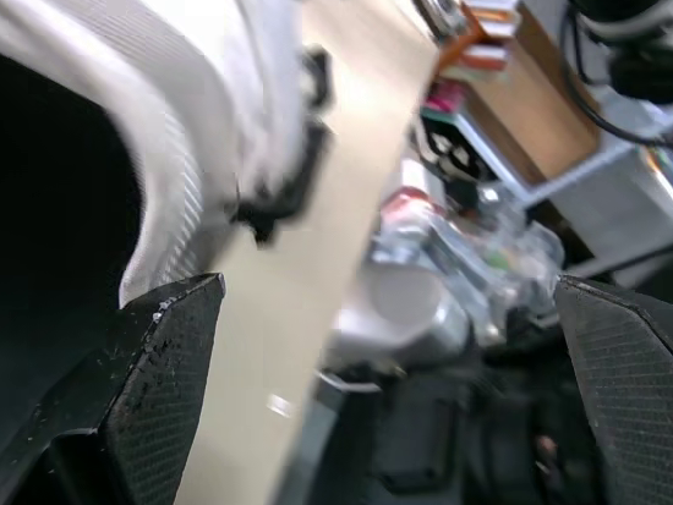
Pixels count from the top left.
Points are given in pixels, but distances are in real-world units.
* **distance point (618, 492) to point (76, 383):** 8.3 centimeters.
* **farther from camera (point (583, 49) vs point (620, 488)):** Point (583, 49).
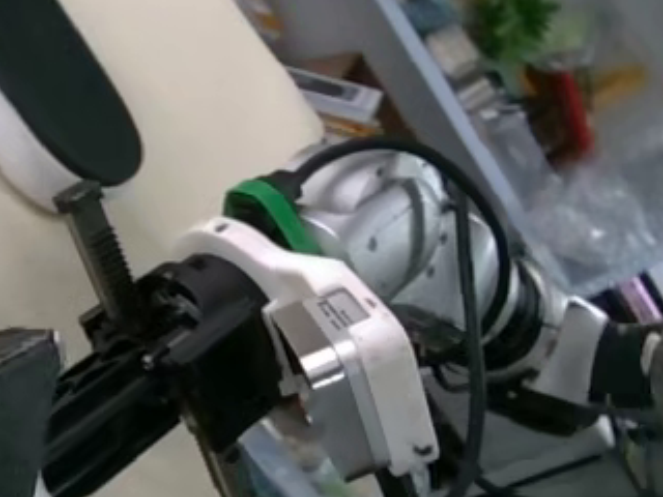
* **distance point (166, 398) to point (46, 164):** 12.8 centimeters.
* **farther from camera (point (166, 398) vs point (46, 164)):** Point (46, 164).
